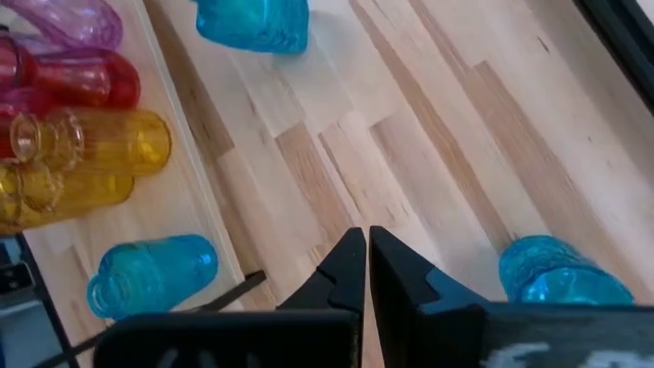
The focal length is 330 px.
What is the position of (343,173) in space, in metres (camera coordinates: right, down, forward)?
(0.010, -0.011, 0.326)

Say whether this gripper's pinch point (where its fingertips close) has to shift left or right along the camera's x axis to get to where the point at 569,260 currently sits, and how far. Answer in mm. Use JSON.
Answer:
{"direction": "right", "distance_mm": 140}

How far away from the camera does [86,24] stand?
31.2 centimetres

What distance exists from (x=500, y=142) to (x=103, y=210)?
424 mm

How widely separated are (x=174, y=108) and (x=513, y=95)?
316 millimetres

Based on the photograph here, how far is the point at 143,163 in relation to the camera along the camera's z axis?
1.030ft

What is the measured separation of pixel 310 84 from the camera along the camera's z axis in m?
0.331

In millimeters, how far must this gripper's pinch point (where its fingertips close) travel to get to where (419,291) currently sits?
46

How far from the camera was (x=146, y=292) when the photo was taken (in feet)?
0.822

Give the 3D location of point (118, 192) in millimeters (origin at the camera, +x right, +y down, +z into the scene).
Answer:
(-227, 8, 347)

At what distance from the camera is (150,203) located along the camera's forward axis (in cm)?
35.4

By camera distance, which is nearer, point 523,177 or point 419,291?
point 419,291

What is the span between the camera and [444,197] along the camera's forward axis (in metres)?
0.295

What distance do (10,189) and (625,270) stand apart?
0.506 m

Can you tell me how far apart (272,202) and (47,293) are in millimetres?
424

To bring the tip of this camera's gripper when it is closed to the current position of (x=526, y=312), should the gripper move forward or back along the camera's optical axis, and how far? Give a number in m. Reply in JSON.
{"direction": "back", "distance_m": 0.074}

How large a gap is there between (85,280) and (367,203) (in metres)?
0.431

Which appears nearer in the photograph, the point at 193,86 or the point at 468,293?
the point at 468,293

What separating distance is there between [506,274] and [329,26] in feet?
0.883

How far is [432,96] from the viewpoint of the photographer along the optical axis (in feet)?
0.958

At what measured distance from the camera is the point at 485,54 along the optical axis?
275 millimetres

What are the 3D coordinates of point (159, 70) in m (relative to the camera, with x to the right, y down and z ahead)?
(-0.178, -0.118, 0.338)

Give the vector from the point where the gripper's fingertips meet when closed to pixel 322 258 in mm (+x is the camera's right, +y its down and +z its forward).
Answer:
(-22, 57, 232)

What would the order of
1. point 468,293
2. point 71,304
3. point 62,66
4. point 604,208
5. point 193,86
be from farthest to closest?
point 71,304 → point 193,86 → point 62,66 → point 604,208 → point 468,293

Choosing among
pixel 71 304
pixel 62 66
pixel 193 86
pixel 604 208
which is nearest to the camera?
pixel 604 208

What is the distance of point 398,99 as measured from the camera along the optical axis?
30.3 cm

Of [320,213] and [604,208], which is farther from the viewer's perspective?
[320,213]
